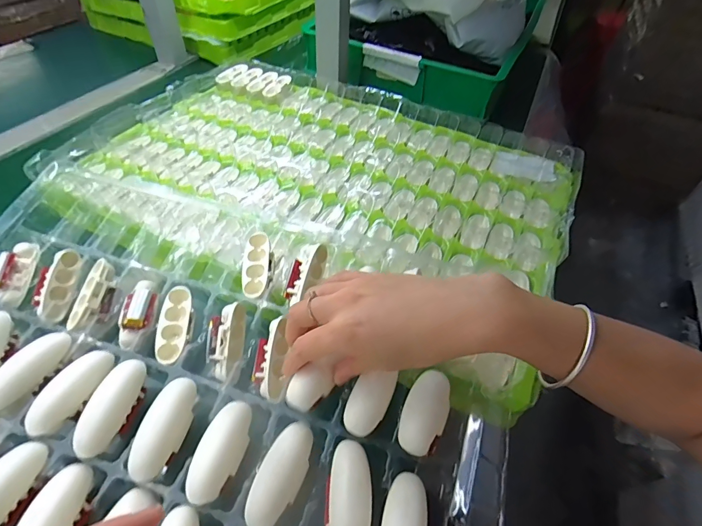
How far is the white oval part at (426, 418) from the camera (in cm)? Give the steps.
Opposite edges: (439, 371), (411, 454)
True size ≈ 6.1 cm
Size in the image = √((439 - 411)² + (454 - 371)²) = 88 px
Focal length ≈ 380 px
Depth = focal length · true size / size in the image = 380 · 6.1 / 88 = 26.3 cm
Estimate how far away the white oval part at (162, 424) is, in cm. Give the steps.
Opposite edges: (188, 378), (136, 482)
True size ≈ 8.2 cm
Size in the image = √((188 - 136)² + (482 - 378)²) = 116 px
Depth = focal length · true size / size in the image = 380 · 8.2 / 116 = 26.9 cm
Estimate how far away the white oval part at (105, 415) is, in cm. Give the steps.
Opposite edges: (135, 359), (80, 459)
True size ≈ 8.1 cm
Size in the image = √((135 - 80)² + (459 - 359)²) = 114 px
Depth = focal length · true size / size in the image = 380 · 8.1 / 114 = 27.0 cm
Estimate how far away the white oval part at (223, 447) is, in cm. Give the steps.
Opposite edges: (245, 402), (193, 504)
True size ≈ 7.9 cm
Size in the image = √((245 - 193)² + (504 - 402)²) = 114 px
Depth = focal length · true size / size in the image = 380 · 7.9 / 114 = 26.3 cm
